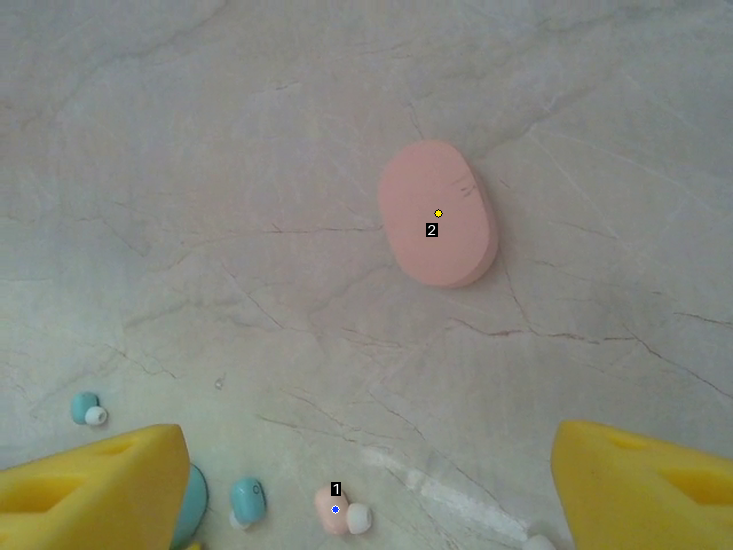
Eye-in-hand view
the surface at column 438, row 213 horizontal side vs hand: right
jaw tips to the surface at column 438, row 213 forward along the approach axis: 9.7 centimeters
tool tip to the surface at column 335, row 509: 13.0 centimeters
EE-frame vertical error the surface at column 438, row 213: up: 1.8 centimeters
